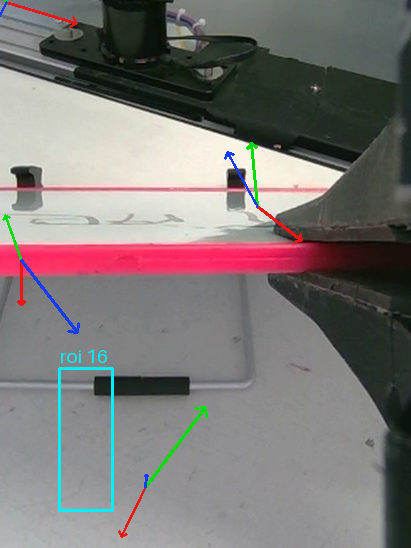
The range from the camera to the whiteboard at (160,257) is 11 cm.
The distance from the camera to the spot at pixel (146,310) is 36 cm.
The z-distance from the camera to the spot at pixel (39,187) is 41 cm.
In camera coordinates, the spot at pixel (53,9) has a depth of 65 cm.
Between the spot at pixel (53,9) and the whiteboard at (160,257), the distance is 64 cm.
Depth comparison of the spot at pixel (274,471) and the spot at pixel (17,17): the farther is the spot at pixel (17,17).
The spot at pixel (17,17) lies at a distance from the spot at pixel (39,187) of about 33 cm.
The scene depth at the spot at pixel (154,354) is 34 cm.
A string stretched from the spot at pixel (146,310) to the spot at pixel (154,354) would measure 3 cm.
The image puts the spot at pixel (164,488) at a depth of 29 cm.
